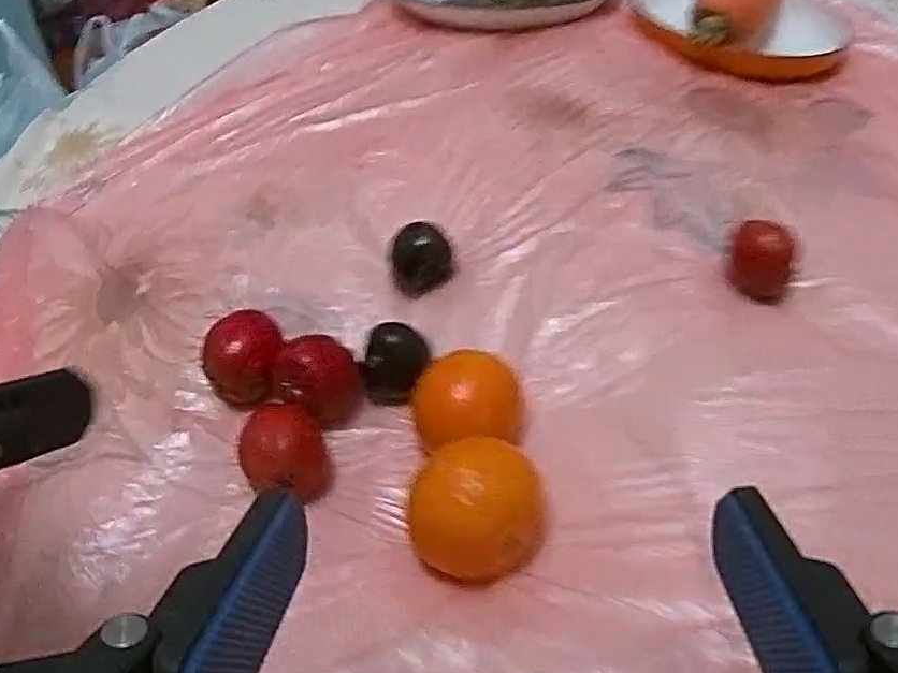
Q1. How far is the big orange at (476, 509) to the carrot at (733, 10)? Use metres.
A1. Roughly 0.372 m

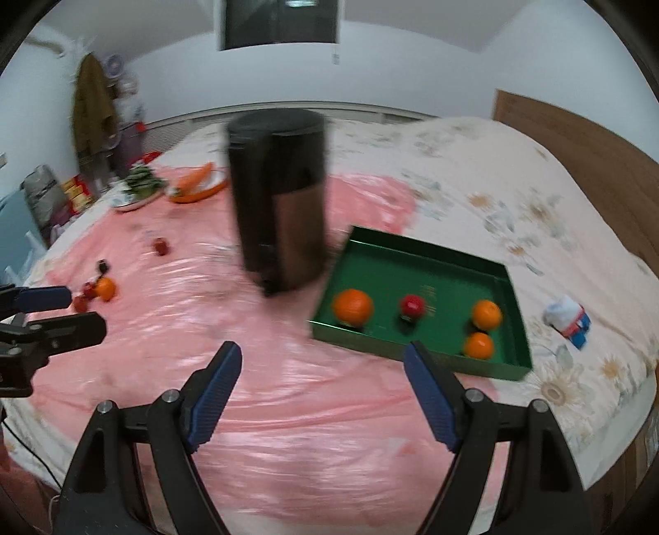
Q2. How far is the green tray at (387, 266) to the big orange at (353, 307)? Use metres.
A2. Roughly 0.141 m

